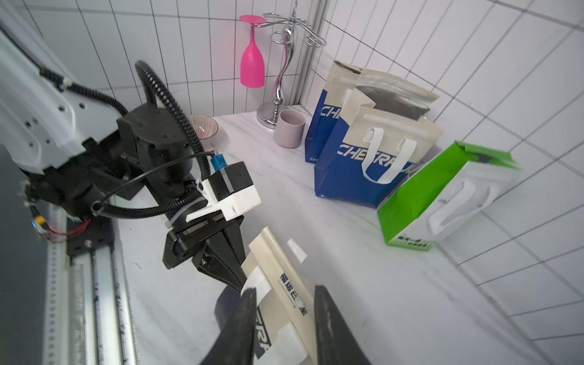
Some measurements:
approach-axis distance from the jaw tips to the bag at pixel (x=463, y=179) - 27.5 centimetres
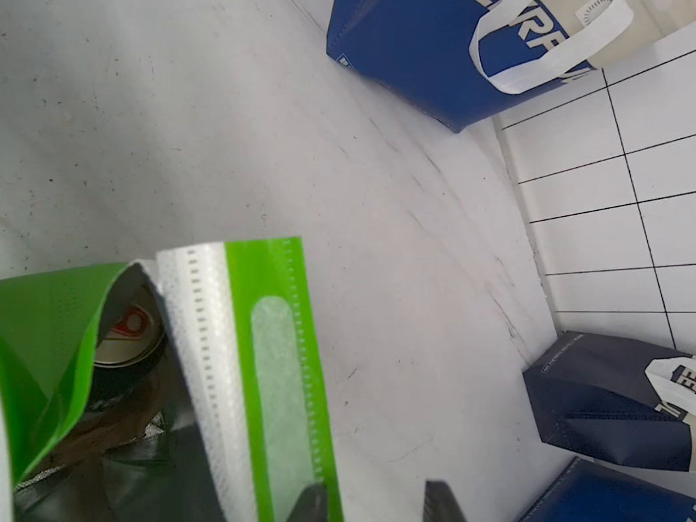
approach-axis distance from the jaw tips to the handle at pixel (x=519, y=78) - 37.6 centimetres
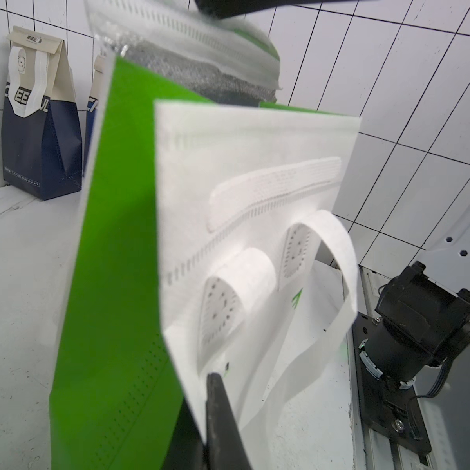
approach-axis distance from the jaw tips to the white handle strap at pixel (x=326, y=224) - 6.7 centimetres
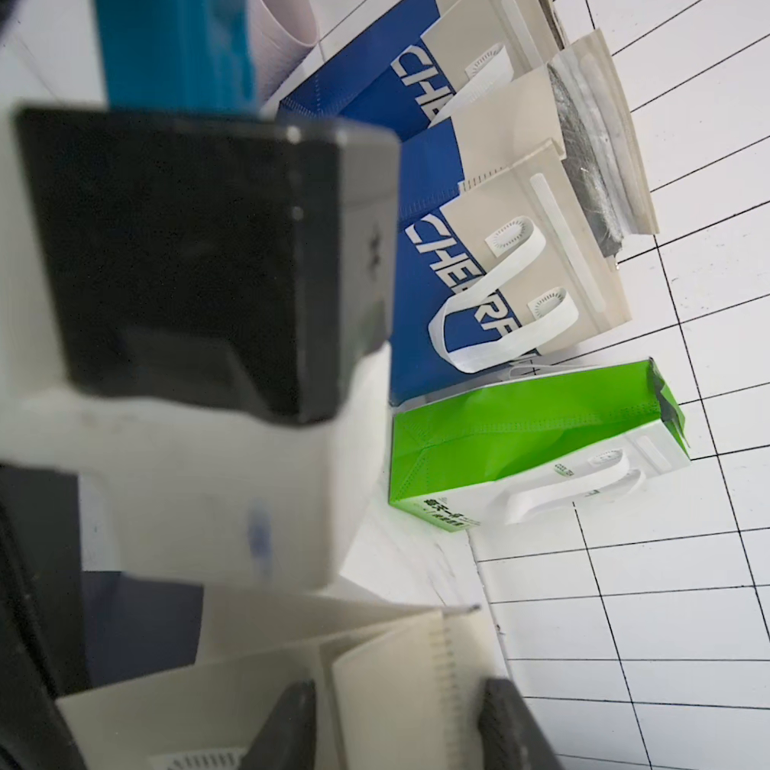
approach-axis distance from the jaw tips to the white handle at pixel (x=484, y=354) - 37.7 centimetres
